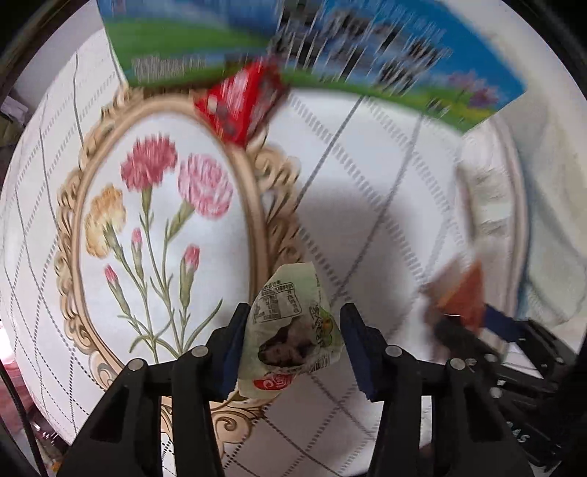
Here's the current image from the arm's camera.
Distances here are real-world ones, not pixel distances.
Give me the direct distance from the spot at (x=349, y=207) to the spot at (x=141, y=119).
about 200 millimetres
How far away does the spot at (x=254, y=279) sit from the point where this was shot?
about 156 millimetres
Does the spot at (x=434, y=217) lie beyond 80 millimetres of the camera? Reply YES or NO.
YES
Tell me the distance from the viewpoint to the spot at (x=141, y=119).
about 143 millimetres
Tell me the distance from the viewpoint to the spot at (x=349, y=207).
about 165 millimetres
What depth would a depth sensor at the camera report for the spot at (x=118, y=358)?
about 135 millimetres
